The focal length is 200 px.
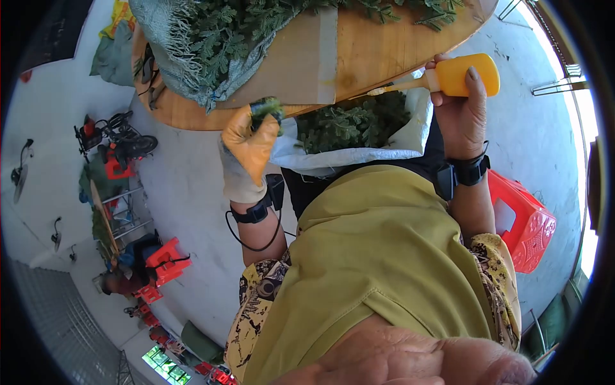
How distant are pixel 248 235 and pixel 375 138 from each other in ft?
1.248

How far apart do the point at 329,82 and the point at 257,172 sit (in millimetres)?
173

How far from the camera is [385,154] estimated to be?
39.8 centimetres

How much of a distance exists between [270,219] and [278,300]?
0.164 m

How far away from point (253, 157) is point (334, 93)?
0.153m

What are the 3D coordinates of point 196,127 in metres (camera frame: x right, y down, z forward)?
(-0.249, -0.140, 0.407)

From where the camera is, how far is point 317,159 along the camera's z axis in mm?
463

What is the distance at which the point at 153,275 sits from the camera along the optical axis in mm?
1756

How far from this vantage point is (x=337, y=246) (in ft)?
0.846

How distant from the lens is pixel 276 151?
1.575 ft

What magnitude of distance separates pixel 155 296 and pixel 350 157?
579.6cm

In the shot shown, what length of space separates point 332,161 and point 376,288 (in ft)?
1.037

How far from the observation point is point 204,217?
5.771 ft

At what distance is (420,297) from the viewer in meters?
0.153

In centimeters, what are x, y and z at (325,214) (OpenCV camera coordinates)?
(4.0, 4.7, 32.5)

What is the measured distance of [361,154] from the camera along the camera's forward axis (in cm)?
42.0

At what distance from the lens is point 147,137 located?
1.755 m

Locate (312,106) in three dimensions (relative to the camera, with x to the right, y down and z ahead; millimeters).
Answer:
(19, -127, 299)
